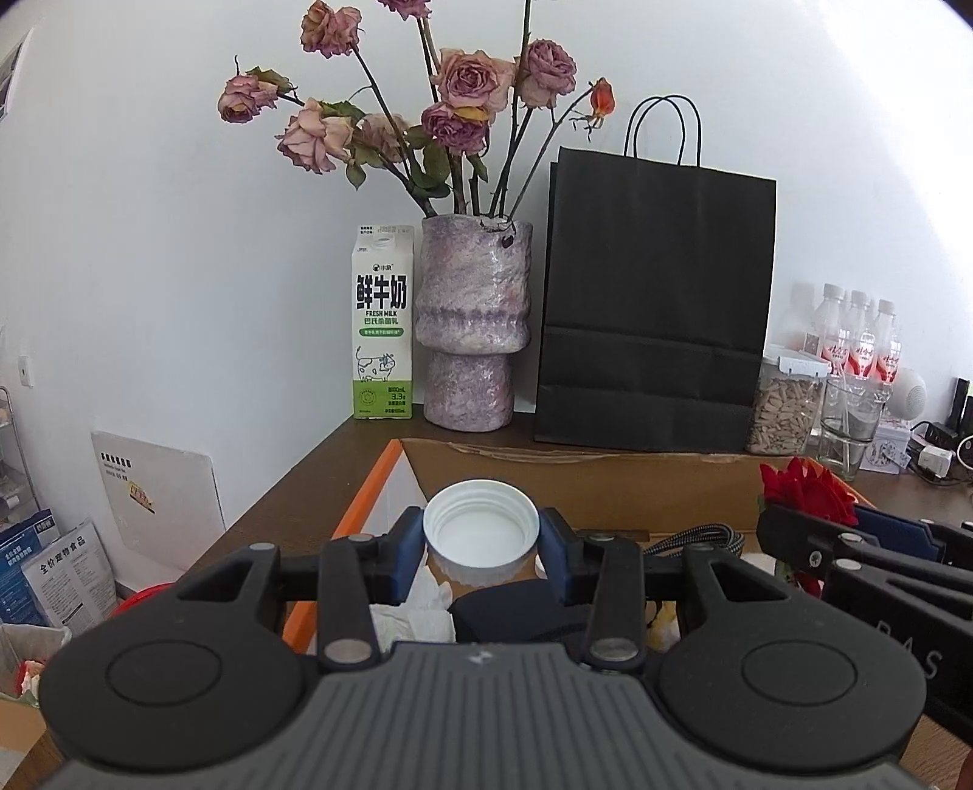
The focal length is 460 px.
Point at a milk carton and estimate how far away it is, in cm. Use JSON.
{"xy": [383, 295], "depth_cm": 50.8}
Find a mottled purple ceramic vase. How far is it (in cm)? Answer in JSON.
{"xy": [471, 305], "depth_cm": 46.8}
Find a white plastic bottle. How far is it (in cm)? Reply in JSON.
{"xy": [856, 319], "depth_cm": 47.7}
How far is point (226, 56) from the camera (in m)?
0.503
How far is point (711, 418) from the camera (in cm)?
47.7
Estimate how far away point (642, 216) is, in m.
0.440
